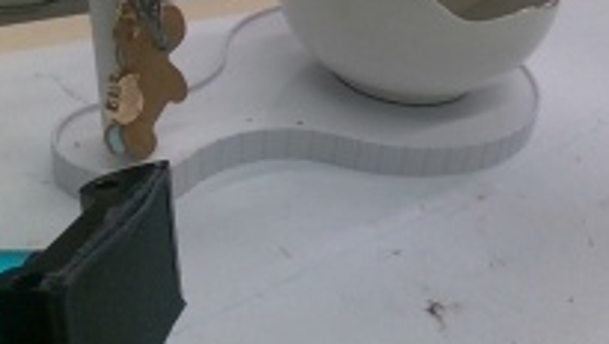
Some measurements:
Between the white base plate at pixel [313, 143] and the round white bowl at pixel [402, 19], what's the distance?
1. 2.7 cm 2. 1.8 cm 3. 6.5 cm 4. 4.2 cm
3.
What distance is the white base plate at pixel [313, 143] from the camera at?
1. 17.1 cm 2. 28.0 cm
2.
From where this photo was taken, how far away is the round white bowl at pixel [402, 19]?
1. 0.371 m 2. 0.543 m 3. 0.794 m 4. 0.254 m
4.
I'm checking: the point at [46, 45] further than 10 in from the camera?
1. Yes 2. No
1.
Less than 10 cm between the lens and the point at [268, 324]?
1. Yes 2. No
2.
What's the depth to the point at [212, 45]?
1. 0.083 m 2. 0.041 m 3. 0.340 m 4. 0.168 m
3.
